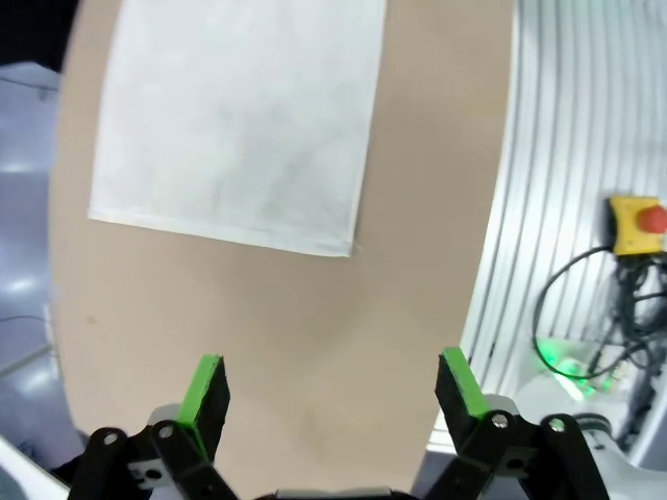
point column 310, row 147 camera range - 377 millimetres
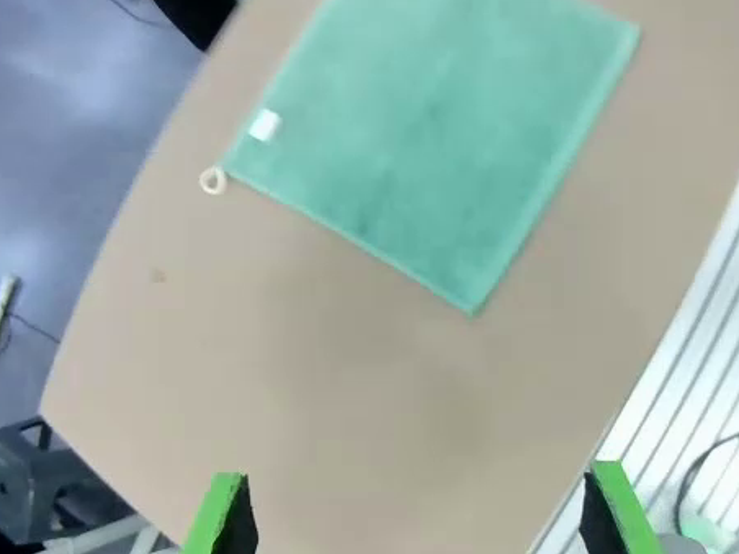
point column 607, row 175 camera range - 529 millimetres
